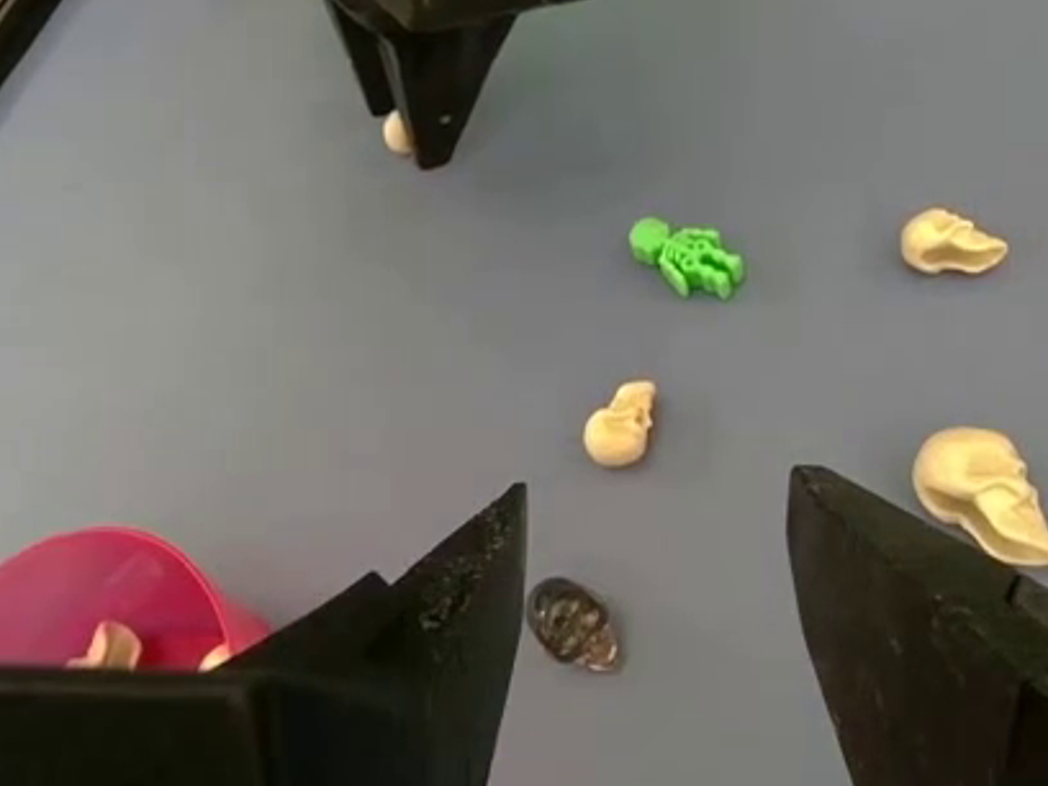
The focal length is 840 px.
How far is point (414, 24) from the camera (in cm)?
18.6
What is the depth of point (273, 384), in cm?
27.6
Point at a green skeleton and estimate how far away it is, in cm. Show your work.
Position in the image: (699, 268)
Opposite edges: (645, 219), (733, 291)
Size in pixels = sqrt((733 - 645)**2 + (291 - 219)**2) = 114 px
Real size ~ 3.4 cm
Depth = focal length * real size / size in pixels = 840 * 3.4 / 114 = 25.1 cm
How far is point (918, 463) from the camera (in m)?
0.185
